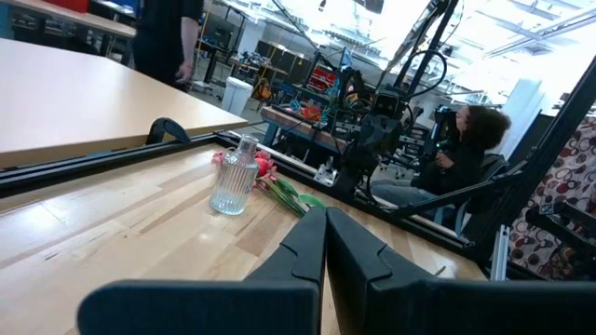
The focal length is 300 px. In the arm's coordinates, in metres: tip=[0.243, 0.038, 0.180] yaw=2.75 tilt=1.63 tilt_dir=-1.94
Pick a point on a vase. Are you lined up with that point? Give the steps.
Vase: at (238, 168)
Where the gripper would land, going straight down: below the image
Error right in the image ≈ -0.070 m
Error up in the image ≈ 0.361 m
Image right, in the arm's axes = (cos(yaw), sin(yaw)) = (cos(2.75), sin(2.75)) = (-0.924, 0.382)
Image up, in the arm's axes = (-sin(yaw), cos(yaw)) = (-0.382, -0.924)
Move = error right × image right + error up × image up = -0.070 × (-0.924, 0.382) + 0.361 × (-0.382, -0.924) = (-0.073, -0.360) m
Goal = tip + move = (0.243, 0.038) + (-0.073, -0.360) = (0.170, -0.322) m
Length of the move = √((-0.073)² + (-0.360)²) = 0.367 m
Lined up (within 0.02 m)? 0.367 ≥ 0.02, so no
